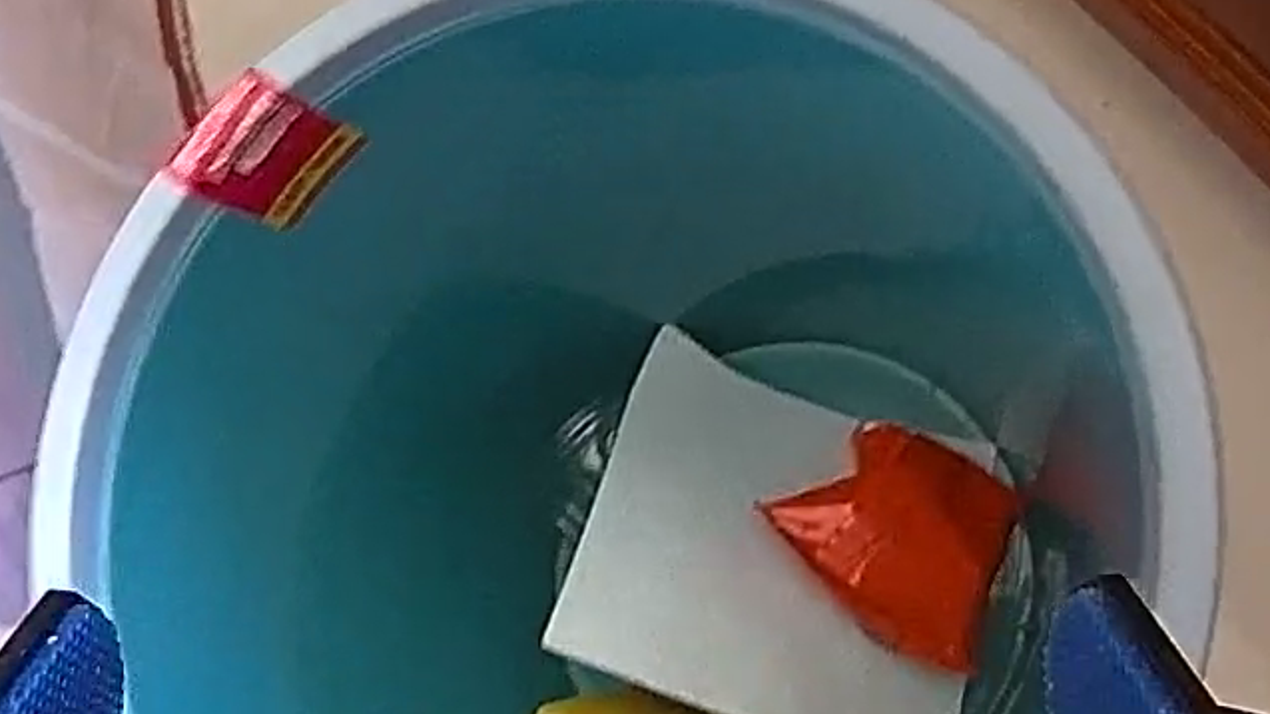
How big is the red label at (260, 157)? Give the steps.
Actual size: about 2.9 cm
Opposite edges: (226, 206), (302, 101)
Size in the image = sqrt((302 - 226)^2 + (206 - 101)^2) = 130 px
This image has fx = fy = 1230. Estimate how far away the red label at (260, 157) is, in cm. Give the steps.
Depth = focal length * actual size / size in the image = 1230 * 2.9 / 130 = 27.4 cm
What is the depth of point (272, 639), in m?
0.297
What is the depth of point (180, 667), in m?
0.258
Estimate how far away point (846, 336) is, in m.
0.428
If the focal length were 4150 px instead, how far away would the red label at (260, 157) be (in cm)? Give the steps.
Depth = focal length * actual size / size in the image = 4150 * 2.9 / 130 = 92.6 cm
